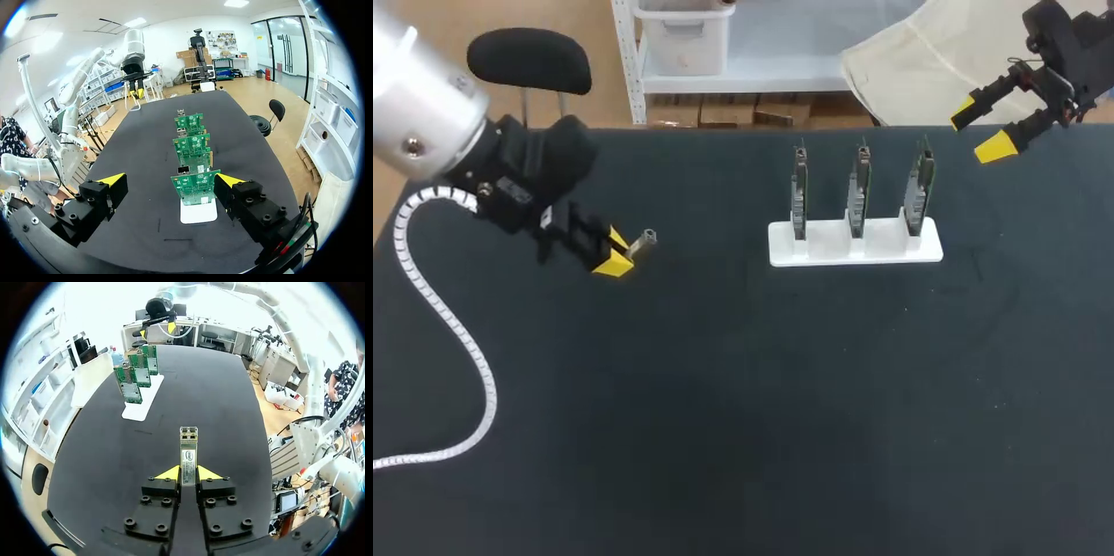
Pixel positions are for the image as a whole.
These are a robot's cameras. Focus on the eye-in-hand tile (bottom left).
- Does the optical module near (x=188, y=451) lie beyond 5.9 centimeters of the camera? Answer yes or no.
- yes
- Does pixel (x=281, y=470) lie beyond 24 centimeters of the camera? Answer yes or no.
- yes
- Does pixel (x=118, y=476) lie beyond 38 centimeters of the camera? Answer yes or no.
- no
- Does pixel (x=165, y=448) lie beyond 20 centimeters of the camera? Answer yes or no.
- yes
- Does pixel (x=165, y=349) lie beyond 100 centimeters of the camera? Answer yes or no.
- no
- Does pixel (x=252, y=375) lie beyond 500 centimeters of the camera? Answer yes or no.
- no
